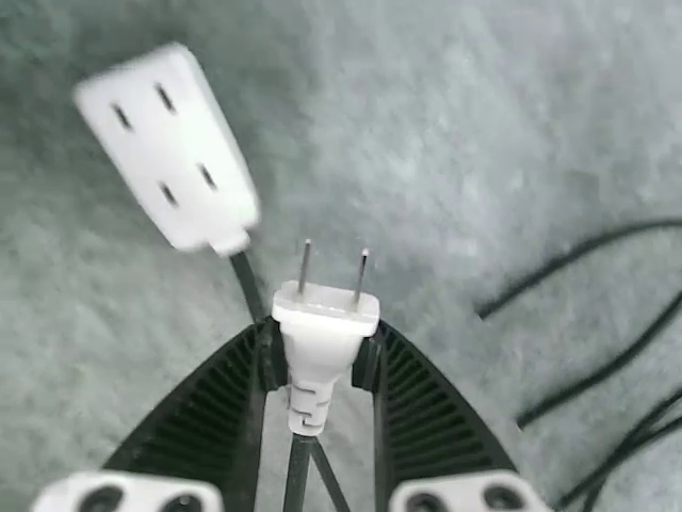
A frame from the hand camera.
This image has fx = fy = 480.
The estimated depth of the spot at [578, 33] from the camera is 15 cm.
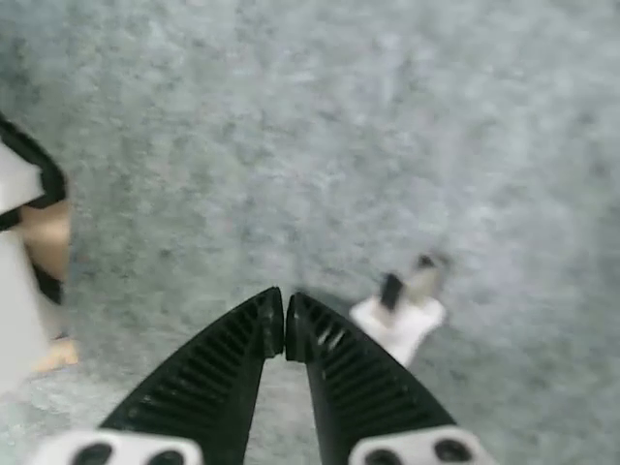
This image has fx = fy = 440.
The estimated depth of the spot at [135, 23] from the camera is 11 cm.
